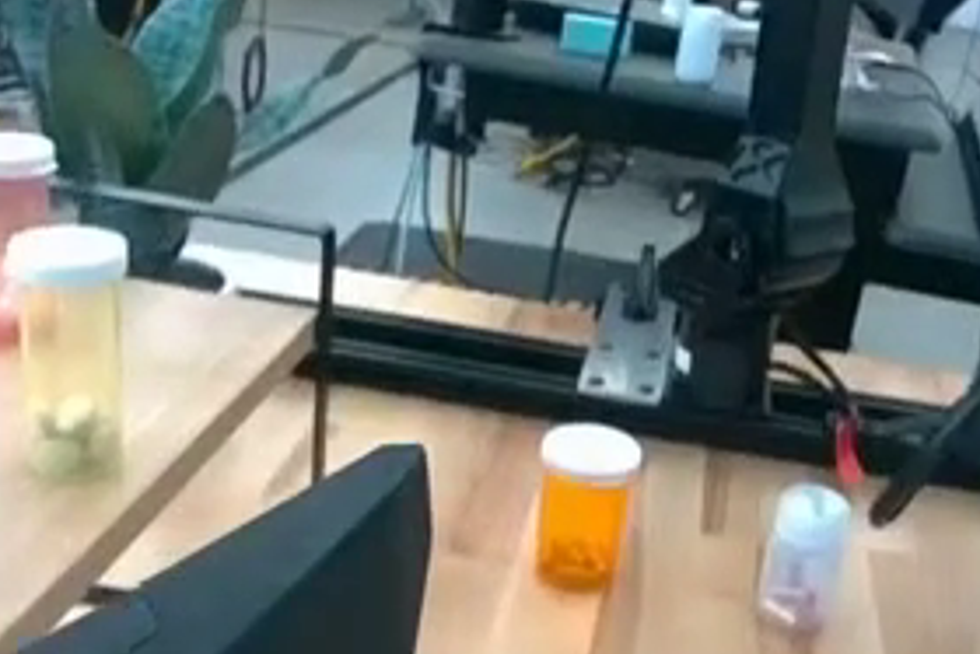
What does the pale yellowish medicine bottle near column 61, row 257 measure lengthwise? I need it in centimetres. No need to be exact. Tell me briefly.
I'd guess 6 centimeters.

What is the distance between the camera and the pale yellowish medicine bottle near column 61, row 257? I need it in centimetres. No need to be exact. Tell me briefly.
27 centimeters from the camera.

